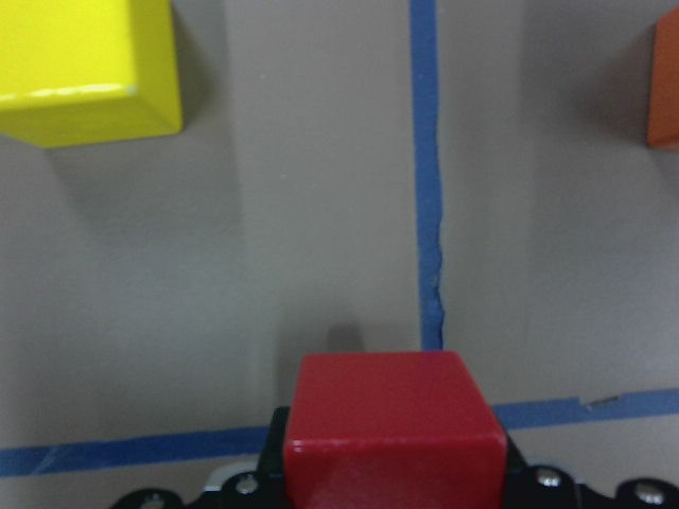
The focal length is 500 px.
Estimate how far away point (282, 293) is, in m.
0.18
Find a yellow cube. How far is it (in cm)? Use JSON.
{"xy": [88, 66], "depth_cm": 12.9}
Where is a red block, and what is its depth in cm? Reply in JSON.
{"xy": [393, 429], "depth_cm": 11.9}
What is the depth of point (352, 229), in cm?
17.8
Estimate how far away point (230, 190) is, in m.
0.17
